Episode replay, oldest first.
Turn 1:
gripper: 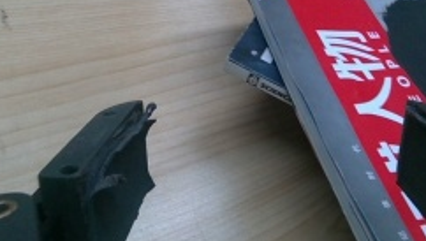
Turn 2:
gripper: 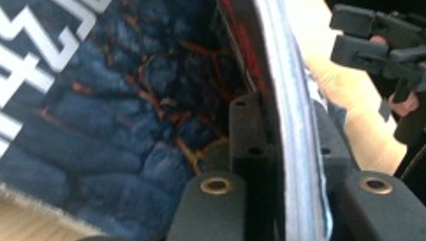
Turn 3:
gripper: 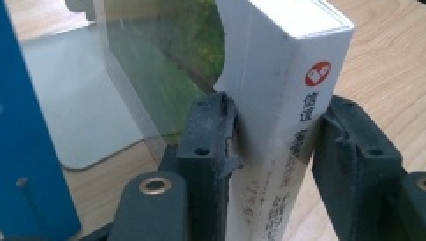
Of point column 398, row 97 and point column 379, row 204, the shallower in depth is point column 379, row 204.
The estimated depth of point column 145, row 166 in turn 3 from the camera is 21 cm.
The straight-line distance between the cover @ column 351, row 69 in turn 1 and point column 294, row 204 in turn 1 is 7 cm.
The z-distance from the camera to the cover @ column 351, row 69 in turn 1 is 16 cm.
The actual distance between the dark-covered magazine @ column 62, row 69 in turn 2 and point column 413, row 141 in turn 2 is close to 32 cm.
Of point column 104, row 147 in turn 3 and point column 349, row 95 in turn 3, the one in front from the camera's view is point column 104, row 147 in turn 3.
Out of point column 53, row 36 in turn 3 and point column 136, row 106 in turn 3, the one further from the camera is point column 53, row 36 in turn 3.
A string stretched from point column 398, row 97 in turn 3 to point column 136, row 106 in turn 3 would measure 18 cm.
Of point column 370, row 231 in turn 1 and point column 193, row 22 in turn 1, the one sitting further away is point column 193, row 22 in turn 1.
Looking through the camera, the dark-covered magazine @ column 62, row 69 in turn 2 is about 16 cm away.
